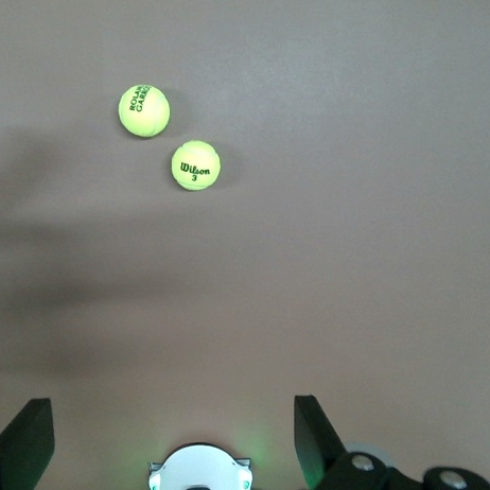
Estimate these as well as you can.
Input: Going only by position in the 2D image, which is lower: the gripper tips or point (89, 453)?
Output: In the 2D image, point (89, 453) appears lower than the gripper tips.
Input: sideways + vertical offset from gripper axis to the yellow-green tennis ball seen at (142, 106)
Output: You'd move 6.0 cm left and 20.5 cm up.
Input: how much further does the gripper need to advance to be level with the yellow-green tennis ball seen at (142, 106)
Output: About 38.6 cm, forward only.
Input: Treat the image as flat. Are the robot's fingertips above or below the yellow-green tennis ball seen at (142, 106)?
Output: In the image, the robot's fingertips are below the yellow-green tennis ball seen at (142, 106).
